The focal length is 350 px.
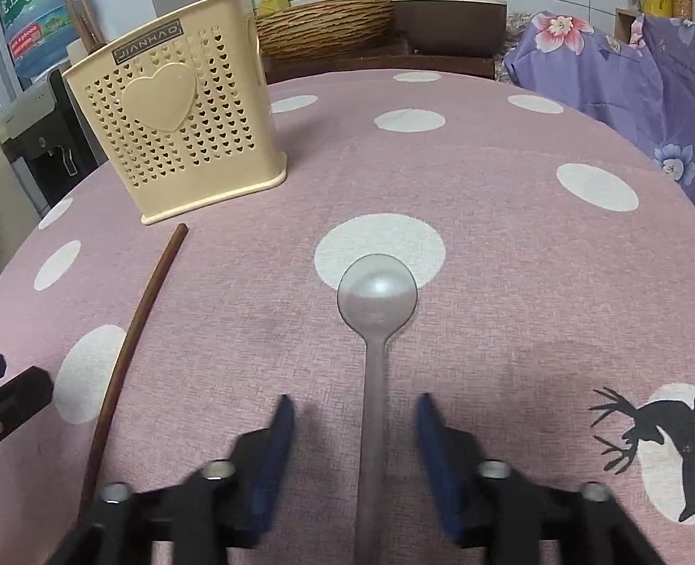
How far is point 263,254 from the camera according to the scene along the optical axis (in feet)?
0.684

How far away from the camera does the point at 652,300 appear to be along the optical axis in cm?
13.9

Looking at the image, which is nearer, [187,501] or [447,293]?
[187,501]

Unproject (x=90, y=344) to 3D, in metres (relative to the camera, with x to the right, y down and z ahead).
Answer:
(-0.166, 0.035, 0.181)

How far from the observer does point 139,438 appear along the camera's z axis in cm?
13.3

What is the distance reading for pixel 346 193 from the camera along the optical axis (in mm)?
240

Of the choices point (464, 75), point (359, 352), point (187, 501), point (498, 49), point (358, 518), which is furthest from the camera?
point (498, 49)

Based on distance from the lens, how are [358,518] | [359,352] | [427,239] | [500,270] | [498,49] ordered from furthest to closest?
[498,49] > [427,239] > [500,270] > [359,352] > [358,518]

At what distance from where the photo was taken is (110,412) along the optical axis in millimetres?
143

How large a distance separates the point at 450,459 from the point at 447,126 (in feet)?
1.013

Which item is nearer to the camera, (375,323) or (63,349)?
(375,323)

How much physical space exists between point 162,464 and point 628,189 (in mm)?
356

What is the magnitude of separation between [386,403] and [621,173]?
0.931 feet

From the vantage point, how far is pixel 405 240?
0.643 feet

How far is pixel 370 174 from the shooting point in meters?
0.255

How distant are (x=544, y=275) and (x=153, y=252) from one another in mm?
259

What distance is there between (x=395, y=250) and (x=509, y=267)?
6.3 centimetres

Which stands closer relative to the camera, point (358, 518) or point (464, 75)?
point (358, 518)

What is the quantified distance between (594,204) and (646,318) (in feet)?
0.335

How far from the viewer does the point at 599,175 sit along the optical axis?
0.227 m

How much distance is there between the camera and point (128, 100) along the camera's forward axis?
0.189 metres

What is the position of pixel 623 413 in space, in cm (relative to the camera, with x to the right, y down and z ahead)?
(11.5, 5.1, 10.5)

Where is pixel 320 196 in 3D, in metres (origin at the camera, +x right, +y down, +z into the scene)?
(-0.019, -0.061, 0.242)
